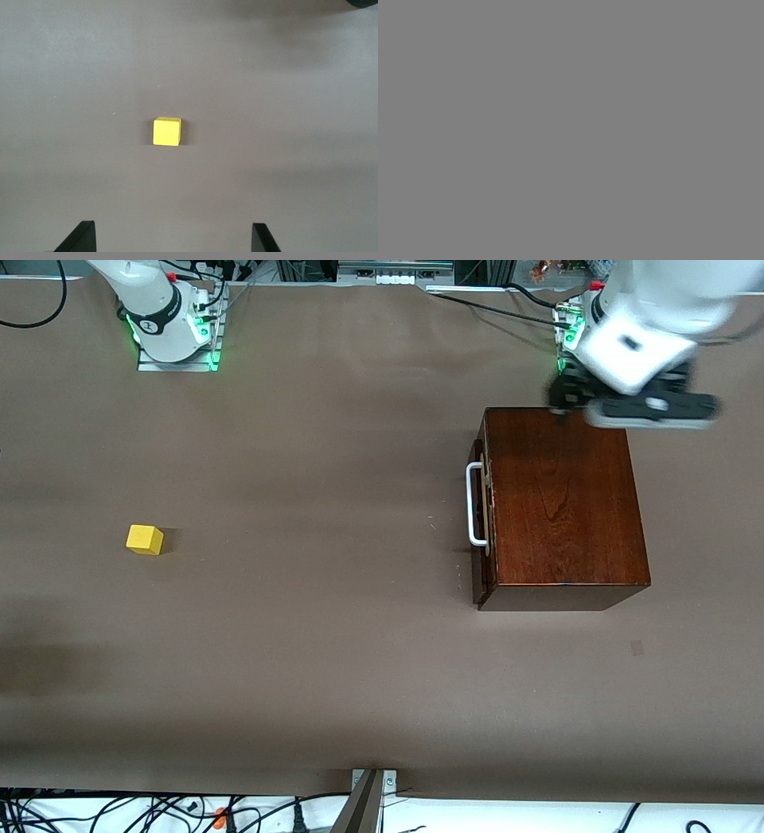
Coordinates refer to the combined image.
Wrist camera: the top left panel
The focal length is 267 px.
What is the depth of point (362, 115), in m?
0.549
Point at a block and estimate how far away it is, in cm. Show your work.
Location: (167, 131)
Edge pixels: (153, 130), (181, 132)
Size in pixels = sqrt((181 - 153)**2 + (132 - 130)**2) = 28 px
Physical size ~ 5.4 cm
Distance from the camera = focal length * physical size / size in pixels = 267 * 5.4 / 28 = 51.5 cm
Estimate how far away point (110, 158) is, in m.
0.587
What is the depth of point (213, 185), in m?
0.591
